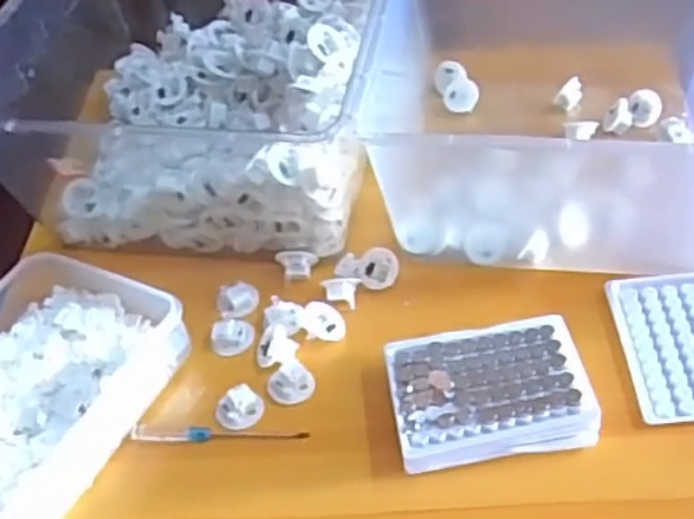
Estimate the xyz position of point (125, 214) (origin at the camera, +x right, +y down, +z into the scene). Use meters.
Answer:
(-0.174, -0.034, 0.654)

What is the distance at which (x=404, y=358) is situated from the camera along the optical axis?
0.53 m

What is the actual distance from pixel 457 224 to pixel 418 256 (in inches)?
1.59

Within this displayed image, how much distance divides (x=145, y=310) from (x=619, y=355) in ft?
1.17

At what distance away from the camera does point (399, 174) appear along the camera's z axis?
66.1cm

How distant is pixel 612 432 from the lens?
50.5 cm

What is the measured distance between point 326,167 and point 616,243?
237 millimetres

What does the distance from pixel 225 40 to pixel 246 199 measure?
0.20 meters

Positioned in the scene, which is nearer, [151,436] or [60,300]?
[151,436]

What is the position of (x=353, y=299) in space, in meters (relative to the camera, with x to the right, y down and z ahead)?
(0.006, 0.031, 0.603)

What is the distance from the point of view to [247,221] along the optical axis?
2.030ft

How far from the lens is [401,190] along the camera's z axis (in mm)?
647

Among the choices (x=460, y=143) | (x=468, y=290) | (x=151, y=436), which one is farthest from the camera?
(x=460, y=143)

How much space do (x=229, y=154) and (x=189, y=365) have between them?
7.13 inches

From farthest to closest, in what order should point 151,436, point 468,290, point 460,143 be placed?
point 460,143 → point 468,290 → point 151,436

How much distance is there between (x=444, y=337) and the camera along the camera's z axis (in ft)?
1.78

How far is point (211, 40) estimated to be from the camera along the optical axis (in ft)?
2.42

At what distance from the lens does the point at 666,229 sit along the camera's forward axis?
60.9cm

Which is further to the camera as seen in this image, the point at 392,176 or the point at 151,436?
the point at 392,176

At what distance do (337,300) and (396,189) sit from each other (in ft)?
0.36

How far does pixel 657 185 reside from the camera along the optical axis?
629 millimetres

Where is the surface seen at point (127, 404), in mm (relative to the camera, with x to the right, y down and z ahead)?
(-151, 102, 555)
